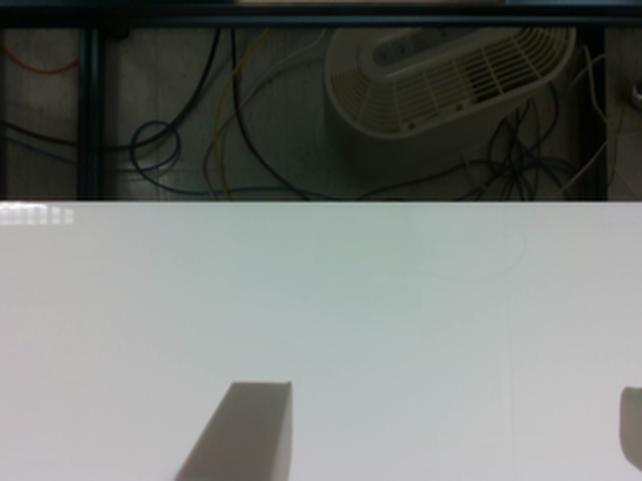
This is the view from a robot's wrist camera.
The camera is 17.9 in above the tabletop.
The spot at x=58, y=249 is 0.0 in above the tabletop.
